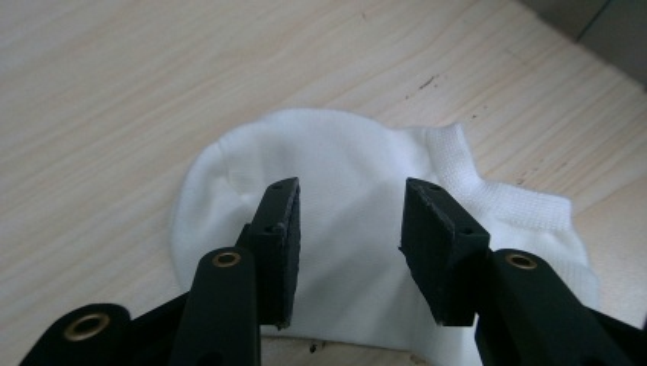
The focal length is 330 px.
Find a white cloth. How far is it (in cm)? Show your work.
Position in the image: (351, 157)
Endpoints: (368, 343), (409, 128)
Apparent size = √((409 − 368)² + (343 − 128)²) = 219 px
True size ≈ 8.6 cm
Depth = focal length × true size / apparent size = 330 × 8.6 / 219 = 13.0 cm
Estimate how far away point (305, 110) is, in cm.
13.7
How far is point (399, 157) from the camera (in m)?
0.132
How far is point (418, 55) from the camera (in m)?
0.160
